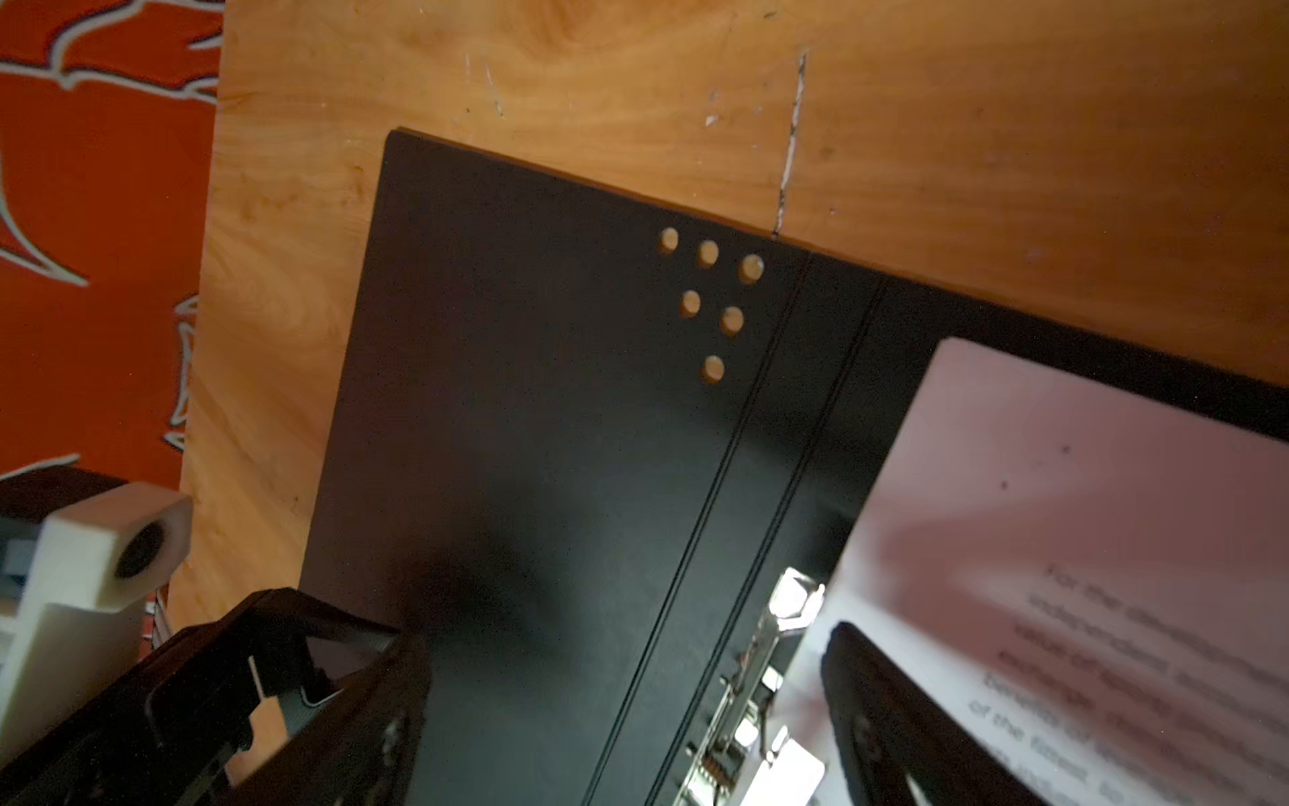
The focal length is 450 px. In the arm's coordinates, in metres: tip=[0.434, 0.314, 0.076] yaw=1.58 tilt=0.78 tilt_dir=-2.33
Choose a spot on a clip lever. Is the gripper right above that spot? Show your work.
Clip lever: pixel (767, 629)
Going straight down, the gripper lands at: (726, 574)
Error right in the picture ≈ 0.012 m
Error up in the picture ≈ -0.012 m
Picture right, in the arm's axes = (cos(yaw), sin(yaw)) = (cos(1.58), sin(1.58)) = (-0.009, 1.000)
Picture up, in the arm's axes = (-sin(yaw), cos(yaw)) = (-1.000, -0.009)
Move = error right · picture right + error up · picture up = 0.012 · (-0.009, 1.000) + (-0.012) · (-1.000, -0.009) = (0.012, 0.012) m
New position = tip + move = (0.434, 0.314) + (0.012, 0.012) = (0.446, 0.326) m
Distance to move = √(0.012² + 0.012²) = 0.017 m
Lined up (within 0.02 m)? 0.017 < 0.02, so yes
